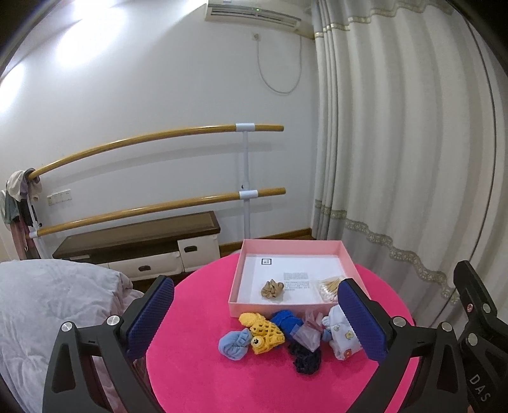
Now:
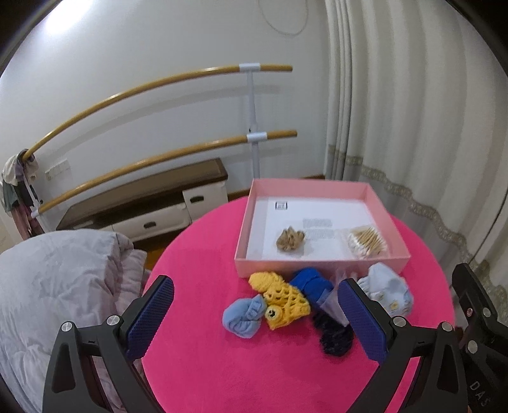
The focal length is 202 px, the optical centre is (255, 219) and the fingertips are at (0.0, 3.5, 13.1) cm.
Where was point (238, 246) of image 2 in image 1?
[231, 293]
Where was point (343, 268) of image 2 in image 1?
[311, 310]
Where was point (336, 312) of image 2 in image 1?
[305, 341]
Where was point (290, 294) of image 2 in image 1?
[269, 327]
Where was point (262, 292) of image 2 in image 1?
[249, 327]
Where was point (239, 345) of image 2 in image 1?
[231, 366]
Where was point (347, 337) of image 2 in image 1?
[316, 360]
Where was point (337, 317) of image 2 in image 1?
[306, 345]
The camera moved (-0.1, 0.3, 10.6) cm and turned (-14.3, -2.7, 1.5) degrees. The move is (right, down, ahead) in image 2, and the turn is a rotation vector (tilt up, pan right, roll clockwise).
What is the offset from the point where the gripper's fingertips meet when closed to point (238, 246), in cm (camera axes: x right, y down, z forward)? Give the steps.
In image 1: (231, 293)
Lens distortion: small
Corrected for the turn = (231, 293) rotated by (14.3, 2.7, -1.5) degrees = (243, 240)
Parallax in y = 240 - 246 = -6 px, too small to triangulate
Depth by eye ≈ 37.2 cm
Right of the camera = (x - centre x) × depth / focal length = (238 - 255) × 37.2 / 202 = -3.1 cm
Down from the camera = (y - centre y) × depth / focal length = (246 - 219) × 37.2 / 202 = 5.0 cm
Offset = (right, down, depth) - fingertips = (-3.1, 5.0, 37.2) - (0.0, 3.5, 13.1) = (-3.1, 1.5, 24.1) cm
Between the fingers? no
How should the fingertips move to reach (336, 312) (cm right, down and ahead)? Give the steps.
In image 1: (305, 341)
Lens distortion: too large to triangulate
Depth by eye ≈ 25.4 cm
Right of the camera ≈ 11.7 cm
Down from the camera ≈ 13.5 cm
Offset = (right, down, depth) - fingertips = (11.7, 13.5, 25.4) - (0.0, 3.5, 13.1) = (11.7, 10.0, 12.3) cm
Between the fingers? no
